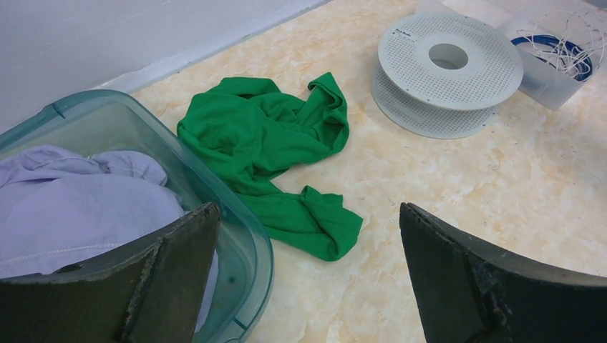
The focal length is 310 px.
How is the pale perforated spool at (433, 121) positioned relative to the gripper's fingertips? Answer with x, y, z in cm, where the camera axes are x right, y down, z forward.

18.1, -9.2, 29.8

